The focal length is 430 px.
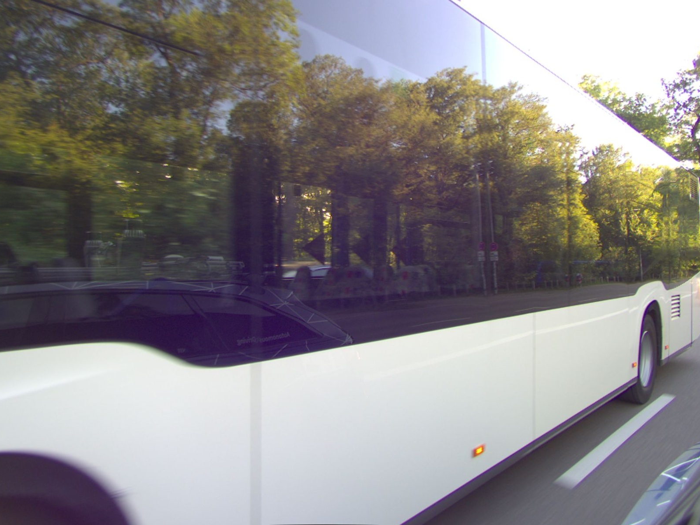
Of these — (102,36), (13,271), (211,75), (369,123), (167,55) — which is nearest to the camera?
(102,36)

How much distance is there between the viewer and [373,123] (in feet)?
5.83

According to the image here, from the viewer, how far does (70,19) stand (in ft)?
3.37

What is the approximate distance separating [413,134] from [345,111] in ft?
1.53

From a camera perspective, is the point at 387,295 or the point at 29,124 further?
the point at 387,295

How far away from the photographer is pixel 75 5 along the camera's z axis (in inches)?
39.9

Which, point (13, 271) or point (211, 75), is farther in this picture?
point (13, 271)

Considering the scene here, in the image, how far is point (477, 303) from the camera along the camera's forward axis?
5994mm

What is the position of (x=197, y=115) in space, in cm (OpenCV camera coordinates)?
(-44, -41, 122)

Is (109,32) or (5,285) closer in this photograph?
(109,32)

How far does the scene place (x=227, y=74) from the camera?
1312 mm

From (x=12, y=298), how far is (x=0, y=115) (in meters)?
1.25

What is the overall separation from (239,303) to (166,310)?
0.69 m

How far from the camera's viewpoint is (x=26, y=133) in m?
2.87

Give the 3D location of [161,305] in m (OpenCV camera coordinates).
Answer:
(-1.56, 0.34, 3.52)

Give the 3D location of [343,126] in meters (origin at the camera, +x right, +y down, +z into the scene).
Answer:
(-0.03, -0.49, 1.61)

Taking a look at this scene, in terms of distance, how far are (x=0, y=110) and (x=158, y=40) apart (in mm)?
2283

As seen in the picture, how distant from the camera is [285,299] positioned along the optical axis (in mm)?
3659

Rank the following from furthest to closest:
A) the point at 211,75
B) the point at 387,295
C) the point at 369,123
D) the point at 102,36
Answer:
the point at 387,295 > the point at 369,123 > the point at 211,75 > the point at 102,36

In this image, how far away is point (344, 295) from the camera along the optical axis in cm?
414

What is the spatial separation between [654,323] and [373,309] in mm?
3204

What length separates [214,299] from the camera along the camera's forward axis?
12.5ft

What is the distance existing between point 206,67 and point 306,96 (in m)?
0.36
